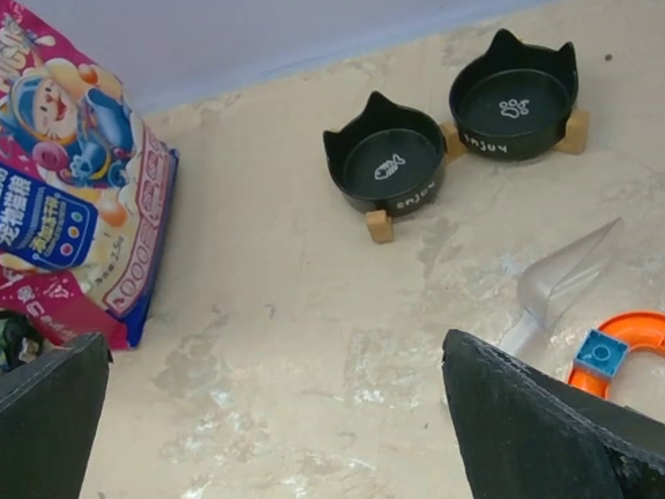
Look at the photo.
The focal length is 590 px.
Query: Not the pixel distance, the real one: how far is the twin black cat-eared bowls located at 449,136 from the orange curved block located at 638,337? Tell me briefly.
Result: Looks like 11.0 inches.
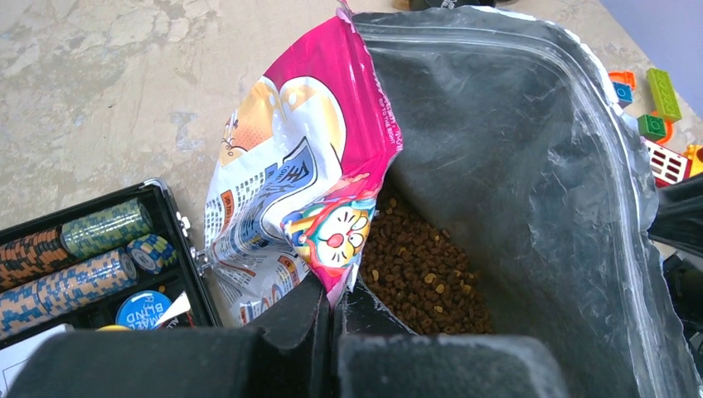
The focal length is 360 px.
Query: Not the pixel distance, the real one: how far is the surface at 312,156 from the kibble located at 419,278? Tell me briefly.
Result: Looks like 8.4 inches.
